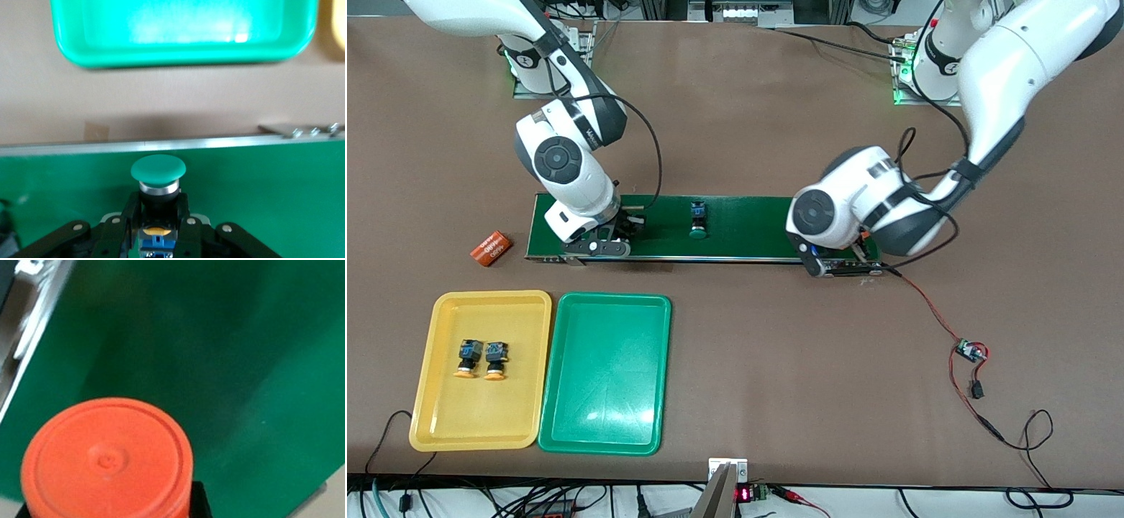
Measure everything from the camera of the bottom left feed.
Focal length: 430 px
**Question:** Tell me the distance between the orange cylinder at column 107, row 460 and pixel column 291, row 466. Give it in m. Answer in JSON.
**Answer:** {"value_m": 0.112}

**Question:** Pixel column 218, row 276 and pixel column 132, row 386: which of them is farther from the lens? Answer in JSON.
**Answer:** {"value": "pixel column 132, row 386"}

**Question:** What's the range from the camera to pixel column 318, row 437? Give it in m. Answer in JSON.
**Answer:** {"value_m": 0.191}

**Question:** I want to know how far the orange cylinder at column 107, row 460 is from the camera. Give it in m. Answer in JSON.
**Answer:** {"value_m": 0.117}

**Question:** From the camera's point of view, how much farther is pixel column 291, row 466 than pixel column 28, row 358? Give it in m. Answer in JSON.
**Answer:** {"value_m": 0.050}

